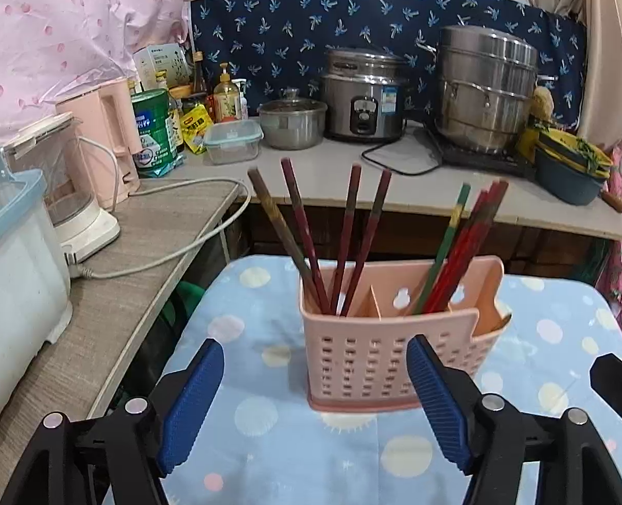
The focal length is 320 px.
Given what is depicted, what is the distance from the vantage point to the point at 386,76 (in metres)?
0.716

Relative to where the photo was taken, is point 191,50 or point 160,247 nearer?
point 160,247

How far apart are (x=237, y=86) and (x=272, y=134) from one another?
28.1 centimetres

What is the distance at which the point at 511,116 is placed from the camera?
23.96 inches

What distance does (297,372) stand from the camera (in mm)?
339

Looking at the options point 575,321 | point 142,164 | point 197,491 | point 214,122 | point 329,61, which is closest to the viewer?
point 197,491

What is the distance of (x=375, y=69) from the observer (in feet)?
2.299

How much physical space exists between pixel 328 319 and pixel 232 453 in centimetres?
18.1

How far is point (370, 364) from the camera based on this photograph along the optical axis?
0.818 feet

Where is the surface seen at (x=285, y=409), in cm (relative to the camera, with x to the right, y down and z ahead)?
(-2.7, 16.4, 30.2)

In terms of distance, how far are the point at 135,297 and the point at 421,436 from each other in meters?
0.363

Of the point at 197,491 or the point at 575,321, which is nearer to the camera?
the point at 197,491

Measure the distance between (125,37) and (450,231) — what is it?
3.220 feet

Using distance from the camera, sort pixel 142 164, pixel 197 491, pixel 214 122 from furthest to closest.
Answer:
pixel 214 122
pixel 142 164
pixel 197 491

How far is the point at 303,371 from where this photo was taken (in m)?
0.339

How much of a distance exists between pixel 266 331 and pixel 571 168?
752 millimetres

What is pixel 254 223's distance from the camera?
30.68 inches

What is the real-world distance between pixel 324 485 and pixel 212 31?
1.268m

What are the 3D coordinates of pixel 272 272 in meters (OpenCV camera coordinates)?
(-0.059, 0.030, 0.481)

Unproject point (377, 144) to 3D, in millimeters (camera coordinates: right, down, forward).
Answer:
(184, -302, 835)

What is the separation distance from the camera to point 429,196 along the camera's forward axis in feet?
1.954

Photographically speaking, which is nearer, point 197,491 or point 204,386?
point 204,386

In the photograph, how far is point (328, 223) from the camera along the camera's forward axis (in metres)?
0.753
